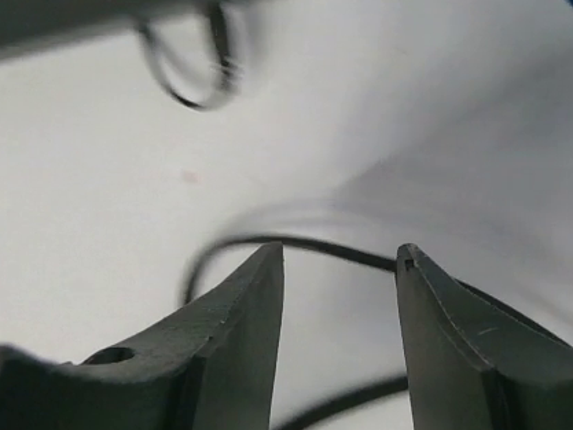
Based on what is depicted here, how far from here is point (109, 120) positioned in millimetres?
206

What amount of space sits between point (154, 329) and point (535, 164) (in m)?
0.13

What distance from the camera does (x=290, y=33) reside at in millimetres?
176

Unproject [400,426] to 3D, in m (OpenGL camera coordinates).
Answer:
(0.045, -0.082, -0.208)

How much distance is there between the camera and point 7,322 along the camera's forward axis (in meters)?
0.25

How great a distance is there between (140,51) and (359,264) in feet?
0.36

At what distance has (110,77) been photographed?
0.20 metres

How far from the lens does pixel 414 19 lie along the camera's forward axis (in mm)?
163

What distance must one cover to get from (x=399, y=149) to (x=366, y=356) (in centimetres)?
8.1

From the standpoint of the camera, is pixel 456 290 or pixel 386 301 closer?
pixel 456 290

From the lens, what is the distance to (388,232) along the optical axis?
0.612ft

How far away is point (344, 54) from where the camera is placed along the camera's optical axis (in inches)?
6.80

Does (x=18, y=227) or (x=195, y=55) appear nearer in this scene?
(x=195, y=55)

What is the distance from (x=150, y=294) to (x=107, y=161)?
0.06 m

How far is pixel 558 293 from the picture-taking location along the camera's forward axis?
0.571 feet

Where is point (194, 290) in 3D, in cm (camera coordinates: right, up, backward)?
(-3.6, -3.0, -21.8)

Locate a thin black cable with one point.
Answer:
[323, 249]

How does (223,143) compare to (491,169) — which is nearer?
(491,169)
